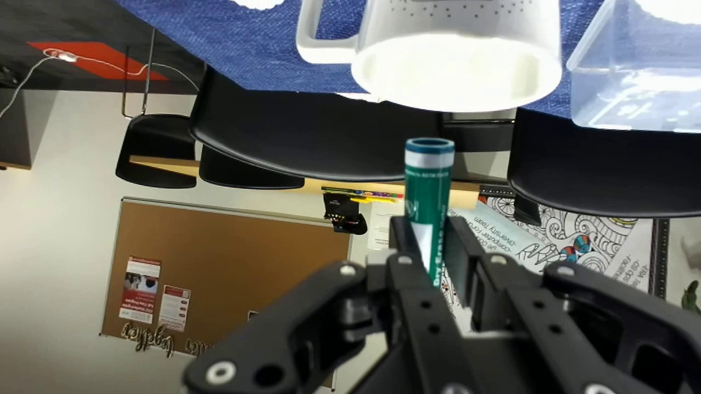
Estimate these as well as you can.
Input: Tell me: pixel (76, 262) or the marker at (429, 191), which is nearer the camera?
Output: marker at (429, 191)
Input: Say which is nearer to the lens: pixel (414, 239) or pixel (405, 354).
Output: pixel (405, 354)
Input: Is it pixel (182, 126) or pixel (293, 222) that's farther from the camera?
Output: pixel (293, 222)
